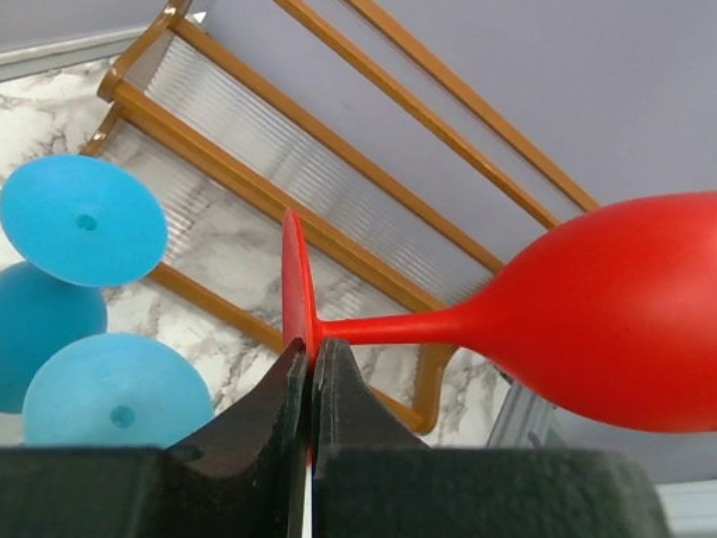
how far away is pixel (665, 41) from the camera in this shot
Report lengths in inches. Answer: Estimated at 23.7 in.
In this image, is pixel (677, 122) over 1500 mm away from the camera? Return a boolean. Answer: False
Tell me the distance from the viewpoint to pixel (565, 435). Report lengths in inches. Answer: 34.8 in from the camera.
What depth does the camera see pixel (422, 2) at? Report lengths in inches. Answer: Pixel (422, 2) sits about 28.1 in away.
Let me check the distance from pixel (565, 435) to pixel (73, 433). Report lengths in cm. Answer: It comes to 83.9 cm.
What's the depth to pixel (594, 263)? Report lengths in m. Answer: Depth: 0.163 m.
